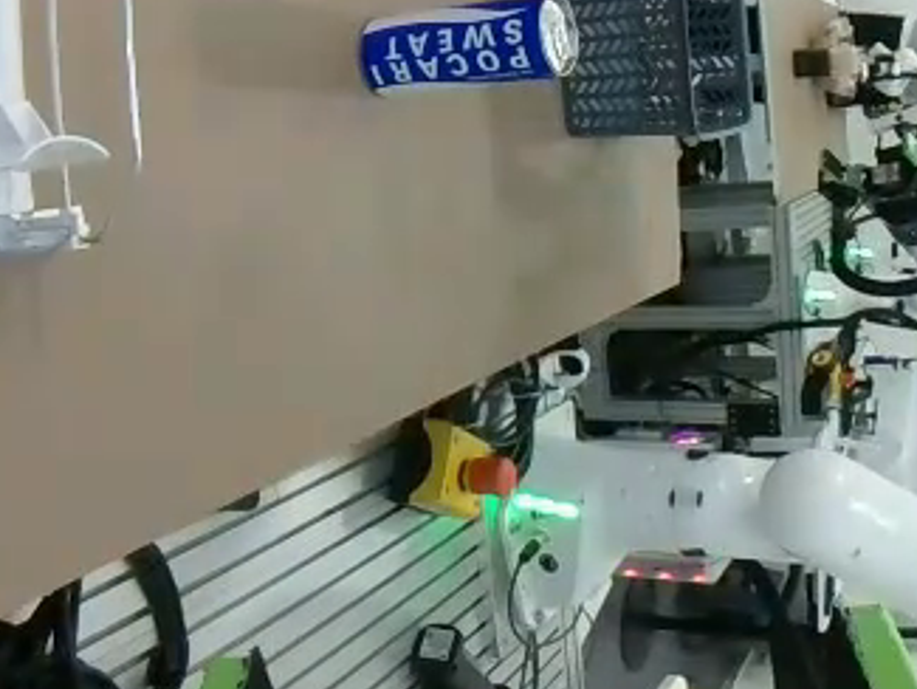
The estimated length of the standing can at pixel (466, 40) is 6 in.
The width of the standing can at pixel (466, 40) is 2 in.
